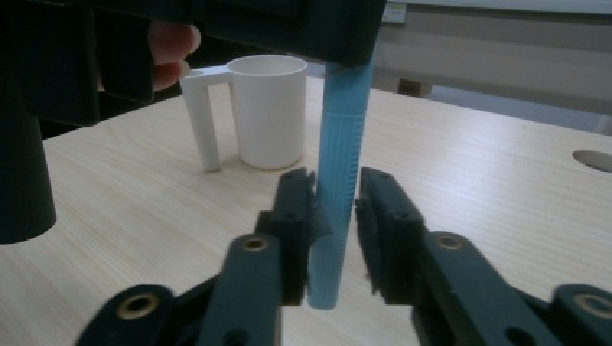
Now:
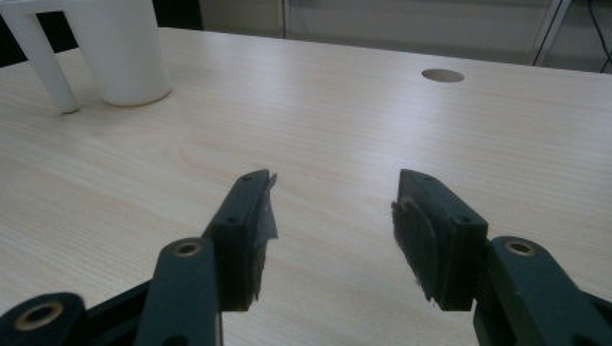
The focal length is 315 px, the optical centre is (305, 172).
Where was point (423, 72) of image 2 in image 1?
[574, 154]
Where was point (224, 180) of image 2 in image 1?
hidden
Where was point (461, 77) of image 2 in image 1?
out of view
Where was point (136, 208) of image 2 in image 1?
[308, 315]
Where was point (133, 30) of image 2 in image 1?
[287, 102]
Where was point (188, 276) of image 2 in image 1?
on the gripper
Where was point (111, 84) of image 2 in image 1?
[254, 148]
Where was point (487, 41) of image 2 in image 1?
[590, 89]
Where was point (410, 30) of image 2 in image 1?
[497, 73]
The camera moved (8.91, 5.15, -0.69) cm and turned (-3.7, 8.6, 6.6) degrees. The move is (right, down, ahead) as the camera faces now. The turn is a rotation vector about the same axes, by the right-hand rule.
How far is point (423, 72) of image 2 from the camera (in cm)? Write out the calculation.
Same point in image 1: (574, 154)
Lens distortion: small
Without the rotation = (574, 154) rotated by (3.7, -8.6, -6.6) degrees = (498, 111)
Disparity in x = 498 − 423 = 75 px
Pixels from centre = 498 − 305 = 193 px
Depth = (focal length × move right − pixels from centre × move ahead) ÷ disparity = (315 × 8.91 − 193 × (-0.69)) ÷ 75 = (2806.65 − (-133.17)) ÷ 75 = 2939.82 ÷ 75 = 39.2 cm
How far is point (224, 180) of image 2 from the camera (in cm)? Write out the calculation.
Same point in image 1: hidden, so can't triangulate
Estimated depth ≈ 21.9 cm
